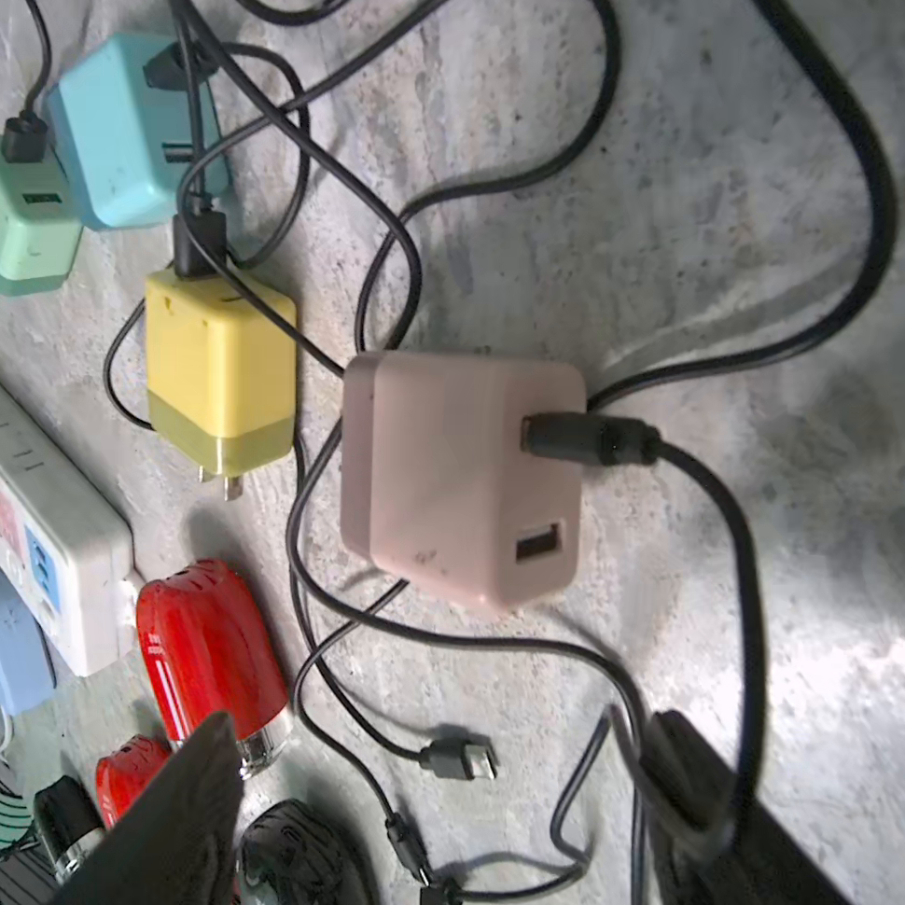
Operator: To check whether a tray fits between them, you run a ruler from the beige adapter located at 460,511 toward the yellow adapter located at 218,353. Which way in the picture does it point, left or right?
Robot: left
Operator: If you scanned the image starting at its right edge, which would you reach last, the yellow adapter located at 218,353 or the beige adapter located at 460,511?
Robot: the yellow adapter
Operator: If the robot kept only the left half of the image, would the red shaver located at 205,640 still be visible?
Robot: yes
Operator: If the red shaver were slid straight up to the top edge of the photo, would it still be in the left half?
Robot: yes
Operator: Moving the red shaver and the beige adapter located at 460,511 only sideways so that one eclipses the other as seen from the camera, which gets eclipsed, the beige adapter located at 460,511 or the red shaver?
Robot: the red shaver
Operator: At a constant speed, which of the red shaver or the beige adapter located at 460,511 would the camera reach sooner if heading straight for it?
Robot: the beige adapter
